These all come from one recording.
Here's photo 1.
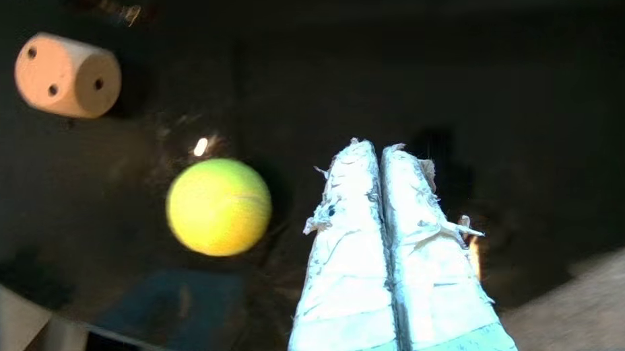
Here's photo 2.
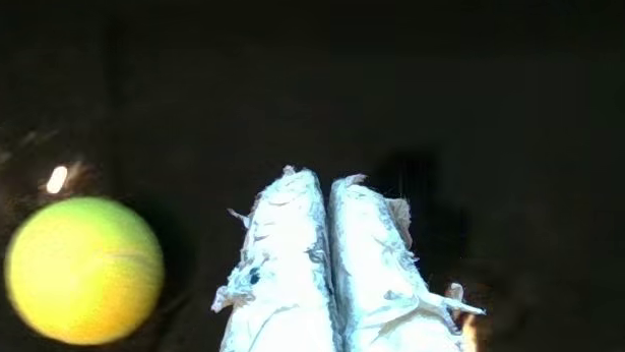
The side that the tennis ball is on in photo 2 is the left.
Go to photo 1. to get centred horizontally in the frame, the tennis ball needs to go right.
